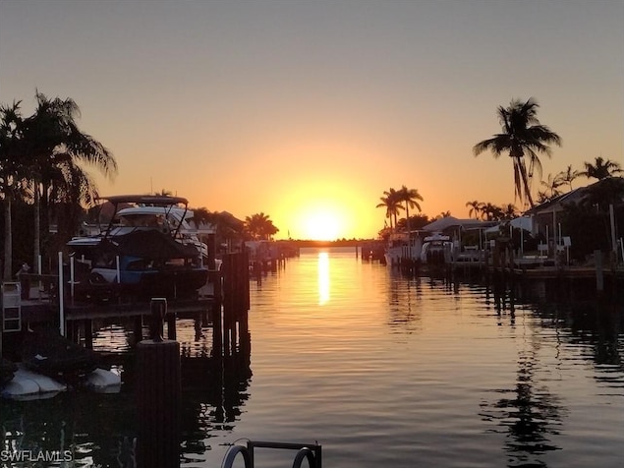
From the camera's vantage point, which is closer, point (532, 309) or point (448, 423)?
point (448, 423)

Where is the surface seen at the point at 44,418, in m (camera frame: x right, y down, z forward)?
(-5.71, 3.94, 16.00)

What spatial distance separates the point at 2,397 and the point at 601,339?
20.2 m

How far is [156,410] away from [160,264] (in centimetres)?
1633

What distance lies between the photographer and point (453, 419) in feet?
50.6

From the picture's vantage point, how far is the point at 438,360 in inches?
909

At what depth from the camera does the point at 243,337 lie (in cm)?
2672

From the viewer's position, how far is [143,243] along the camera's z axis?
79.6 feet

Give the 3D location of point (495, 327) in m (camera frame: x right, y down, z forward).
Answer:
(7.69, 3.93, 31.36)

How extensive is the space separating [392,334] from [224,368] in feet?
30.2

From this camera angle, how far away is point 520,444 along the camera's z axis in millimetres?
13667

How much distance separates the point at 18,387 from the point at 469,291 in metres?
39.8

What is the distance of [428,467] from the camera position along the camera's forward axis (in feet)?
40.9

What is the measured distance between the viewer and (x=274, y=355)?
2489 centimetres

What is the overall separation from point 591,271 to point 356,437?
3531cm

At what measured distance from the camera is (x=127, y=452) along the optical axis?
9.11 metres

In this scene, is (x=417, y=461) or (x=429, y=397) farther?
(x=429, y=397)

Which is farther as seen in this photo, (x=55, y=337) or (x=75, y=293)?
(x=75, y=293)

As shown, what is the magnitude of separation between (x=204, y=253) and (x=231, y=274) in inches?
732

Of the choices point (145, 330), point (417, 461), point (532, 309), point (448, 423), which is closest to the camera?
point (417, 461)

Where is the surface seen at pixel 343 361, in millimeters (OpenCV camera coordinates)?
(975, 3948, 23235)

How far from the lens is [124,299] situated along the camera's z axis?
73.2 feet

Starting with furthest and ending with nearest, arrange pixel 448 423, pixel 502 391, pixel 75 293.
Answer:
pixel 75 293, pixel 502 391, pixel 448 423
